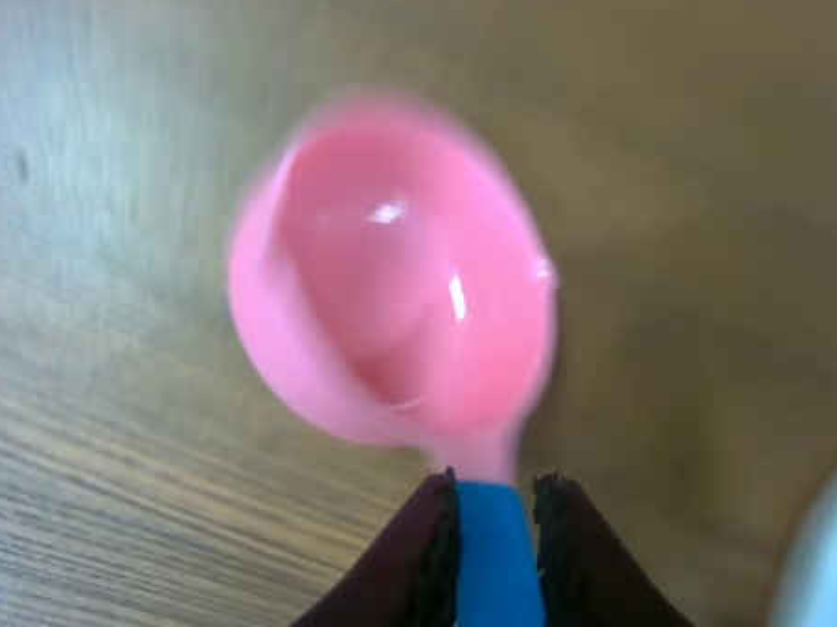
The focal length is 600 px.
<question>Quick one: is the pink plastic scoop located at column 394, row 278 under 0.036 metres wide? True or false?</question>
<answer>False.</answer>
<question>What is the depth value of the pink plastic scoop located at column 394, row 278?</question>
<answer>154 millimetres.</answer>
